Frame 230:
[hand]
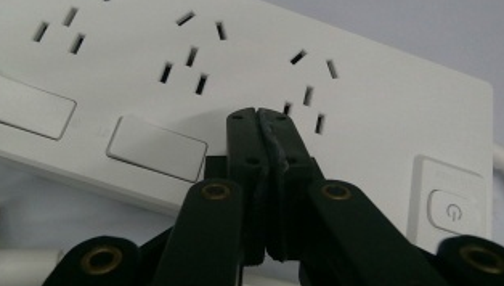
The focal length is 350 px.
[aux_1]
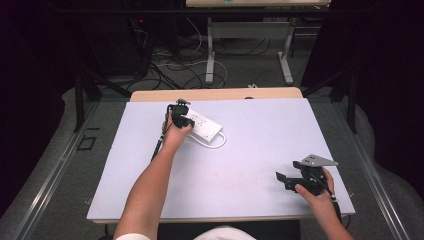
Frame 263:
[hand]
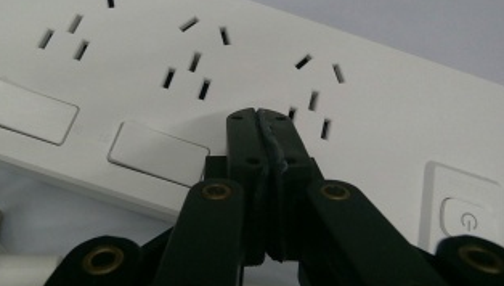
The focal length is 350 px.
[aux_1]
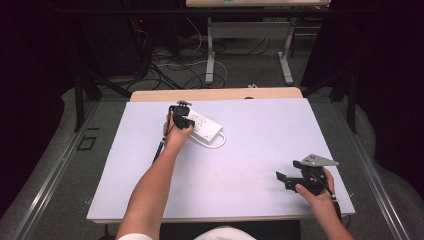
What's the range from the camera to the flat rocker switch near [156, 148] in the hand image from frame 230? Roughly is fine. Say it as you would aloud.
Eleven centimetres
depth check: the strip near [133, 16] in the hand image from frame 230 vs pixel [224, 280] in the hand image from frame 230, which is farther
The strip near [133, 16] in the hand image from frame 230
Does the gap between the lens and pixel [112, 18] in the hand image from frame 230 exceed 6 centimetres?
Yes
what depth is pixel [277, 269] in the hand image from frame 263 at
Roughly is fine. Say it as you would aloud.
Twelve centimetres
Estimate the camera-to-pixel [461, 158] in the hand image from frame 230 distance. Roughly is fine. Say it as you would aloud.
Thirteen centimetres
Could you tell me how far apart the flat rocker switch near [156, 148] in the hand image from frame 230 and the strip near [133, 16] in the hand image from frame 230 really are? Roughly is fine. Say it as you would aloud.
Five centimetres
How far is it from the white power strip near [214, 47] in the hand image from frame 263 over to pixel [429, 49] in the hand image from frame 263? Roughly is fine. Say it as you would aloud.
Eleven centimetres
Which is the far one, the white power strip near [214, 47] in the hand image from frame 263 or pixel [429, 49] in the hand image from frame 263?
Pixel [429, 49] in the hand image from frame 263
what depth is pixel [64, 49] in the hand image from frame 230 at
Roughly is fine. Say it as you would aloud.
Eleven centimetres
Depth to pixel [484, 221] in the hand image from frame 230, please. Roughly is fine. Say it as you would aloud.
Thirteen centimetres
